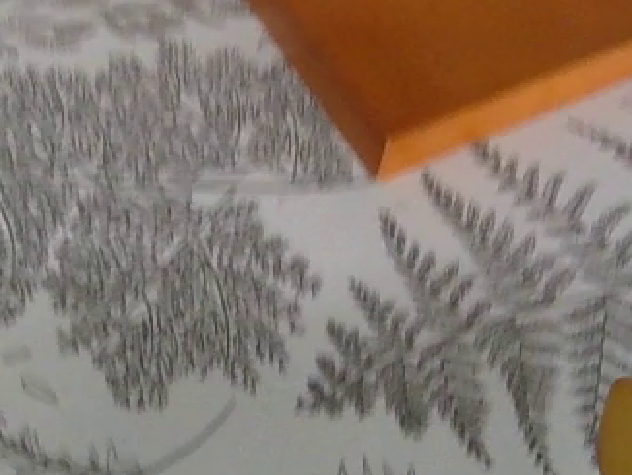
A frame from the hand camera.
The gap from the gripper tips to the orange-brown board seen at (454, 0) is around 15.7 centimetres.
